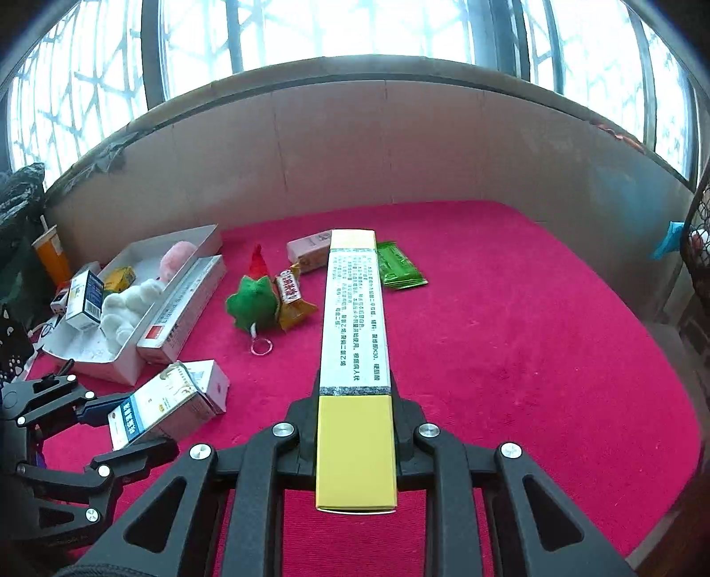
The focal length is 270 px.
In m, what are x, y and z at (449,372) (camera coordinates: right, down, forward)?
(0.080, 0.054, 0.207)

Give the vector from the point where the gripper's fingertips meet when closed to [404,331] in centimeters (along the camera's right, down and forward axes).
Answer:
(4.8, -1.3, 11.8)

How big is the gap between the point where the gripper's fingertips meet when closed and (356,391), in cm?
5.1

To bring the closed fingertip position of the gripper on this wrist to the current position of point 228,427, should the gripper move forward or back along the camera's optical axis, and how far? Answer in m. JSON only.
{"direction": "forward", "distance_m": 0.056}

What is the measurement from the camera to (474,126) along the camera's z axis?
0.40 m

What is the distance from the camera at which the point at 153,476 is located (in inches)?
5.64

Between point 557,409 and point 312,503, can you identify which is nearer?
point 312,503

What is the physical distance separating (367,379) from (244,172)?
1.564 ft

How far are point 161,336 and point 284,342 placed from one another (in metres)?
0.13

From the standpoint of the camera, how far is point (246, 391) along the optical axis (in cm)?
21.1

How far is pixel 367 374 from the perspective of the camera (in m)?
0.08

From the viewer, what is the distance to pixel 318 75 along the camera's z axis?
1.190 ft

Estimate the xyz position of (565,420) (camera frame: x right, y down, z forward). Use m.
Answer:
(0.168, 0.090, 0.150)

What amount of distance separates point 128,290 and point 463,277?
0.41m

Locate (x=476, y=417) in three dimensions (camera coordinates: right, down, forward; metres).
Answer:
(0.091, 0.082, 0.172)

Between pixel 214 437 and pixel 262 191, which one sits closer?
pixel 214 437

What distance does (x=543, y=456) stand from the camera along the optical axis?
0.14 meters

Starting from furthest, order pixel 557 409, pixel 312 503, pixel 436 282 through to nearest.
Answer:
pixel 436 282
pixel 557 409
pixel 312 503

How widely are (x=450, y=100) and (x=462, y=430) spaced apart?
1.690ft

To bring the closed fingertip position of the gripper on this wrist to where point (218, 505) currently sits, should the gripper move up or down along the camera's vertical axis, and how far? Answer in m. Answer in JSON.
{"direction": "down", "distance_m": 0.024}

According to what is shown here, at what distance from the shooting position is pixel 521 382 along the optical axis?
186 mm

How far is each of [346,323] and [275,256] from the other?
1.023 ft

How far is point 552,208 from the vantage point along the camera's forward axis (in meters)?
0.51

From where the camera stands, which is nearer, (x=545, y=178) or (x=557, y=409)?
(x=557, y=409)

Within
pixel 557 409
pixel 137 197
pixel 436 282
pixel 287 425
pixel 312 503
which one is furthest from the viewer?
pixel 137 197

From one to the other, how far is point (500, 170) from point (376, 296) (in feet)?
1.77

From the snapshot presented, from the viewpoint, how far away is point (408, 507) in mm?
132
